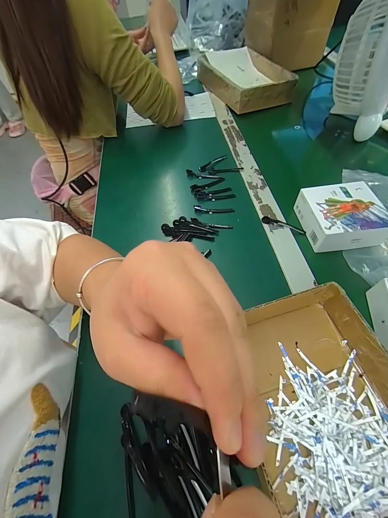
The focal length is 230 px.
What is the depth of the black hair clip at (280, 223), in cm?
39.7
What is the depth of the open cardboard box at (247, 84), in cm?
66.1
